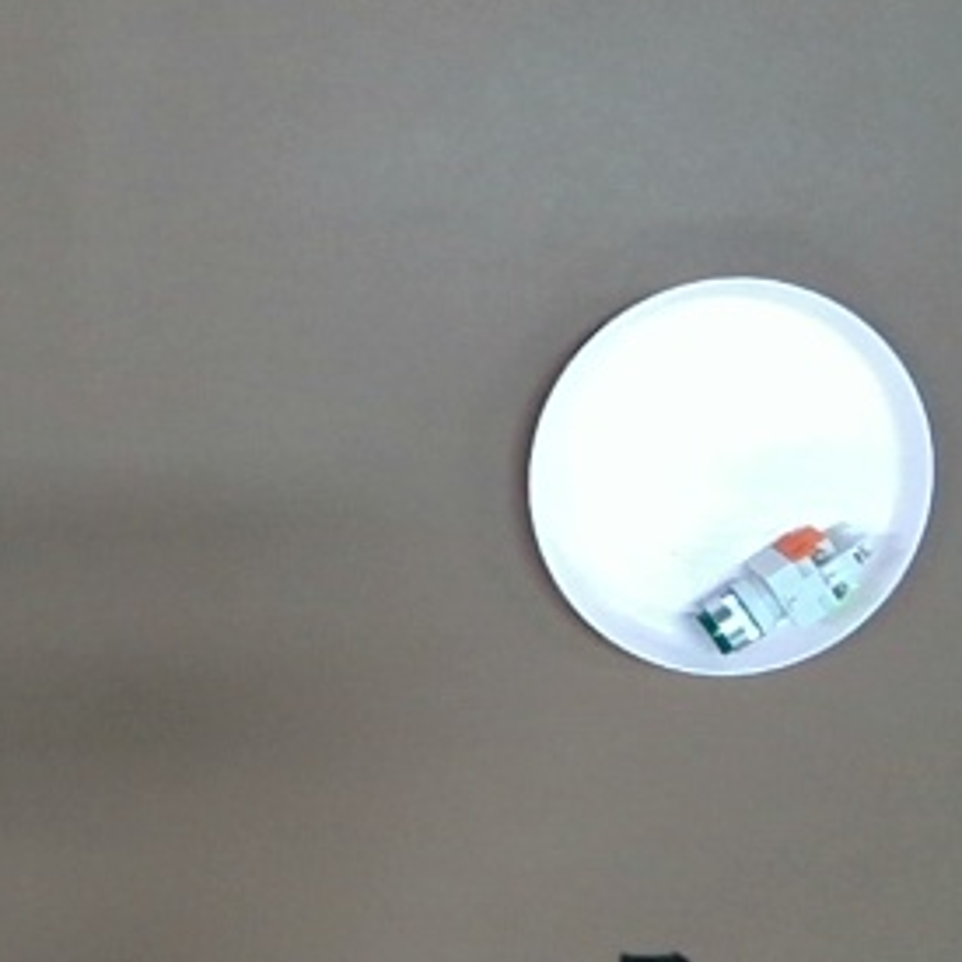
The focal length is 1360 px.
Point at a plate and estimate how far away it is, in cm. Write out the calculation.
Position in the image: (732, 414)
Edge pixels: (529, 475), (932, 475)
Span in pixels = 932 − 529 = 403 px
True span ≈ 18.5 cm
Depth = focal length × true span / span in pixels = 1360 × 18.5 / 403 = 62.4 cm
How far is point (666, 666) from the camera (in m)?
0.65
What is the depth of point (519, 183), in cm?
62.3
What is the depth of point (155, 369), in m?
0.64
